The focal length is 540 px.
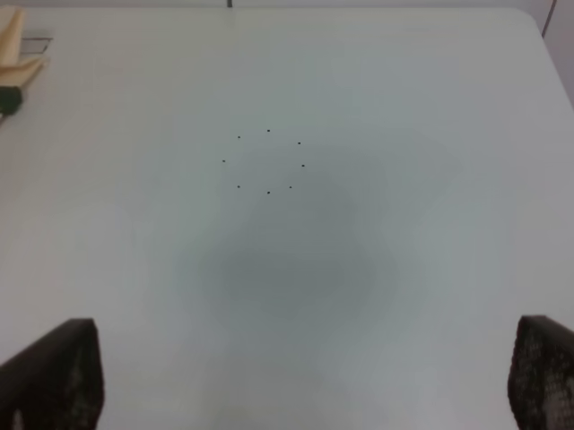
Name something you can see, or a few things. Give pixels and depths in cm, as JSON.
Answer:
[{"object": "bag", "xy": [18, 49], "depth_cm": 61.9}]

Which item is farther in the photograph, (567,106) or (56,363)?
(567,106)

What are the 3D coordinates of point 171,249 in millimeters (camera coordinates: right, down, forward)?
(-97, 27, 463)

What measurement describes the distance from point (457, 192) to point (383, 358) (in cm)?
18.1

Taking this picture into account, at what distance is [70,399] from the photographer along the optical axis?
10.3 centimetres

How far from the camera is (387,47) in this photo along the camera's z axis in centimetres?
64.0

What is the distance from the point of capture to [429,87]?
58.7 cm

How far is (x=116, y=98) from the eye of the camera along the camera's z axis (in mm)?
601

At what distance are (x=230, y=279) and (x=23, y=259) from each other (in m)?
0.180

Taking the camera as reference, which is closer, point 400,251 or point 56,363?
point 56,363

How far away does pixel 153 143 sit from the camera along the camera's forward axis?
21.71 inches

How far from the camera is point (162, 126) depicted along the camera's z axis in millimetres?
567

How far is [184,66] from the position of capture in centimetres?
63.5

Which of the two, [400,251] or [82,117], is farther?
[82,117]

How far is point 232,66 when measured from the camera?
2.067 feet

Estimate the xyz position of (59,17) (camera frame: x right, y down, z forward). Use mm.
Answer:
(-297, -265, 718)

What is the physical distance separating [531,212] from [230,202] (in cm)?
26.4

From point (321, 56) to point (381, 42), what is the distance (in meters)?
0.076
